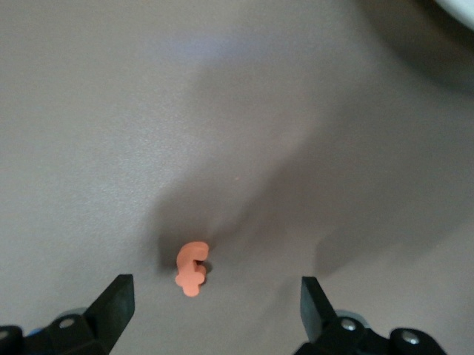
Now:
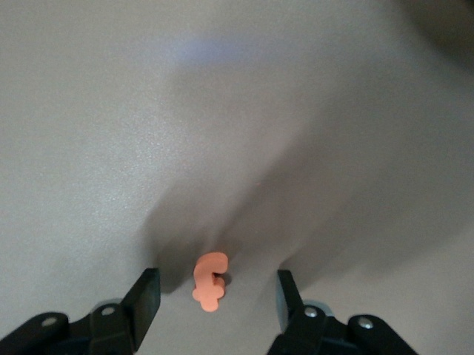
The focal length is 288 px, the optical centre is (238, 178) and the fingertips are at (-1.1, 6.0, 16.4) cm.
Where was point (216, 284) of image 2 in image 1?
[197, 270]
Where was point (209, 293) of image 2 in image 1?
[191, 279]
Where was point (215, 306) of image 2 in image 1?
[196, 292]
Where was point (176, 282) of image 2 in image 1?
[162, 269]
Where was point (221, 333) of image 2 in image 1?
[203, 318]
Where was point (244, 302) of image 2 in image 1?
[225, 289]
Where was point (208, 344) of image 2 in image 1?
[190, 328]
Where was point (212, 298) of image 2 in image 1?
[194, 284]
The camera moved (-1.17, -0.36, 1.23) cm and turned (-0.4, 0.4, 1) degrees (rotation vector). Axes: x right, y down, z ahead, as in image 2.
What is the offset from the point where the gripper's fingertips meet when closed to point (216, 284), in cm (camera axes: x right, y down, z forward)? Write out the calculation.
Match in image 1: (197, 270)
Lens distortion: small
With the camera's turn undone = (197, 270) rotated by (0.4, -0.4, -1) degrees = (197, 269)
Shift in x = 197 - 216 = -19 px
Pixels from centre = 197 - 238 = -41 px
Depth = (focal length · move right - pixels from centre · move ahead) / shift = (288 · (-1.17) - (-41) · 1.23) / (-19) = (-336.96 - (-50.43)) / (-19) = -286.53 / (-19) = 15.1 cm
Right of the camera = (x - centre x) · depth / focal length = (216 - 238) · 15.1 / 288 = -1.2 cm
Down from the camera = (y - centre y) · depth / focal length = (284 - 178) · 15.1 / 288 = 5.6 cm
From the fingertips = (right, down, depth) - fingertips = (-1.2, 5.6, 15.1) - (-1.1, 6.0, 16.4) = (-0.1, -0.4, -1.3) cm
If I closed now, would that point be between the fingertips? yes
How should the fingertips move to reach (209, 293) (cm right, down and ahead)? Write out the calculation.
Match in image 1: (191, 279)
Lens distortion: small
With the camera's turn undone = (191, 279) rotated by (0.4, -0.4, -1) degrees = (191, 278)
Shift in x = 191 - 209 = -18 px
Pixels from centre = 191 - 238 = -47 px
Depth = (focal length · move right - pixels from centre · move ahead) / shift = (288 · (-1.17) - (-47) · 1.23) / (-18) = (-336.96 - (-57.81)) / (-18) = -279.15 / (-18) = 15.5 cm
Right of the camera = (x - centre x) · depth / focal length = (209 - 238) · 15.5 / 288 = -1.6 cm
Down from the camera = (y - centre y) · depth / focal length = (293 - 178) · 15.5 / 288 = 6.2 cm
From the fingertips = (right, down, depth) - fingertips = (-1.6, 6.2, 15.5) - (-1.1, 6.0, 16.4) = (-0.5, 0.2, -0.9) cm
If I closed now, would that point be between the fingertips? yes
